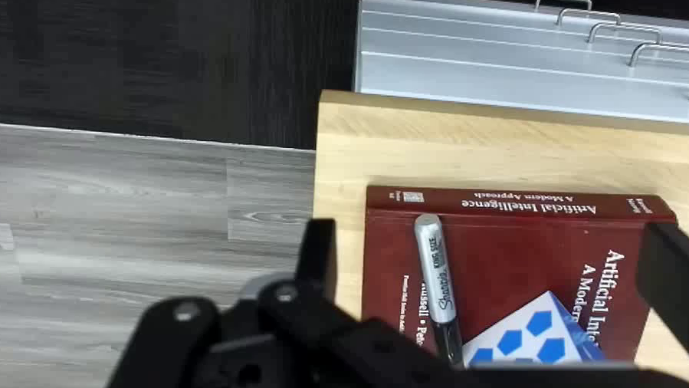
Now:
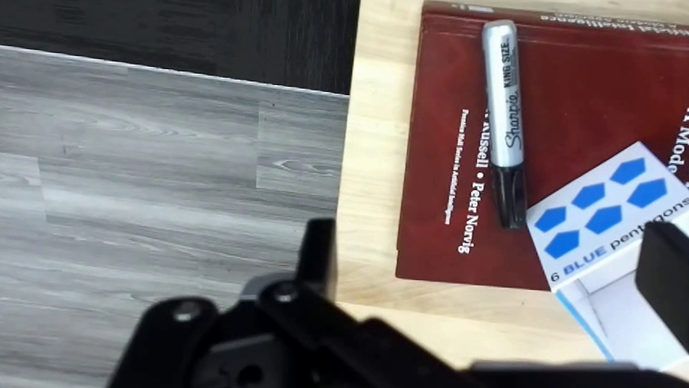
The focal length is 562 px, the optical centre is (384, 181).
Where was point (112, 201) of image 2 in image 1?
[86, 260]
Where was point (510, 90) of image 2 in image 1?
[439, 270]
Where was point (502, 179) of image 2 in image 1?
[439, 331]
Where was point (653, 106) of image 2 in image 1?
[557, 265]
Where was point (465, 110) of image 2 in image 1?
[406, 276]
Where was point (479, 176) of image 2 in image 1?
[422, 322]
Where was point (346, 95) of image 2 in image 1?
[309, 150]
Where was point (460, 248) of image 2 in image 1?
hidden
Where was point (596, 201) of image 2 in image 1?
[515, 348]
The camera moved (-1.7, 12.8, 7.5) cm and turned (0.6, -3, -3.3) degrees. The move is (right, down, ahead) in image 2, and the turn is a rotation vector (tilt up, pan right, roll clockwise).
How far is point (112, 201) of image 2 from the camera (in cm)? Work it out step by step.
In image 1: (86, 260)
Lens distortion: small
With the camera's turn undone = (86, 260) rotated by (-0.6, 3, 3.3) degrees = (118, 248)
Parallax in y = 248 − 201 = 47 px
Pixels from centre = 248 − 181 = 67 px
Depth = (focal length × move down − pixels from centre × move ahead) / parallax = (562 × 12.8 − 67 × 7.5) / 47 = (7193.6 − 502.5) / 47 = 6691.1 / 47 = 142.4 cm
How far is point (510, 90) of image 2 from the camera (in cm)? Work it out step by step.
In image 1: (439, 270)
Lens distortion: small
With the camera's turn undone = (439, 270) rotated by (-0.6, 3, 3.3) degrees = (464, 281)
Parallax in y = 281 − 90 = 191 px
Pixels from centre = 281 − 181 = 100 px
Depth = (focal length × move down − pixels from centre × move ahead) / parallax = (562 × 12.8 − 100 × 7.5) / 191 = (7193.6 − 750) / 191 = 6443.6 / 191 = 33.7 cm
